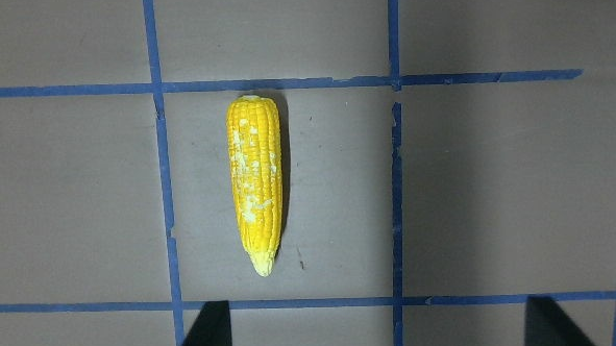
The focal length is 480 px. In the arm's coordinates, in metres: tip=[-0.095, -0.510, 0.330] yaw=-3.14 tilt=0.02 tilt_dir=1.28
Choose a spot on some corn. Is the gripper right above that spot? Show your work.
Corn: at (256, 183)
Where the gripper would land: (352, 150)
Error right in the picture ≈ -0.090 m
Error up in the picture ≈ -0.022 m
Picture right, in the arm's axes = (cos(yaw), sin(yaw)) = (cos(-3.14), sin(-3.14)) = (-1.000, -0.002)
Picture up, in the arm's axes = (-sin(yaw), cos(yaw)) = (0.002, -1.000)
Move = error right × picture right + error up × picture up = -0.090 × (-1.000, -0.002) + (-0.022) × (0.002, -1.000) = (0.090, 0.022) m
Target = tip + move = (-0.095, -0.510) + (0.090, 0.022) = (-0.005, -0.488) m
Length of the move = √(0.090² + 0.022²) = 0.093 m
Lined up (within 0.02 m)? 0.093 ≥ 0.02, so no
